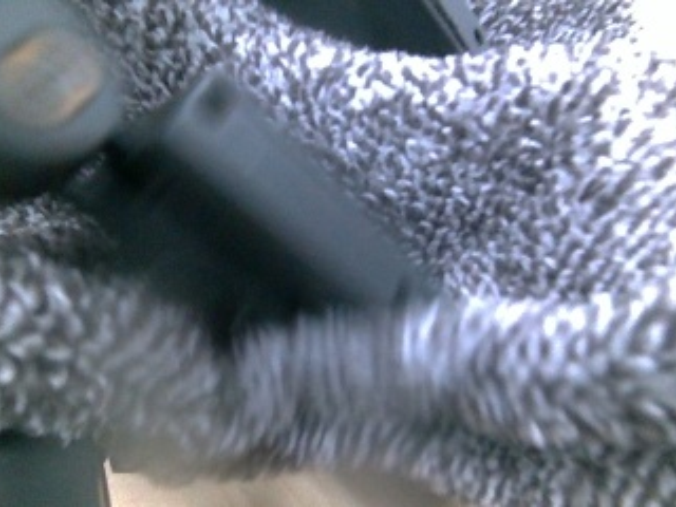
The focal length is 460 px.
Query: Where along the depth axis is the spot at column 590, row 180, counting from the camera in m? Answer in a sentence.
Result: From the viewpoint of this photo, the spot at column 590, row 180 is 0.079 metres away.
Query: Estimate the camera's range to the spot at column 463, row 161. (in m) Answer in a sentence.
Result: The depth of the spot at column 463, row 161 is 0.078 metres.
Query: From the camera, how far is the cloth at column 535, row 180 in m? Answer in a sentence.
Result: The distance between the camera and the cloth at column 535, row 180 comes out to 0.080 metres.
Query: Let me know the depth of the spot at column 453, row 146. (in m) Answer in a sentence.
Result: The image puts the spot at column 453, row 146 at a depth of 0.077 metres.
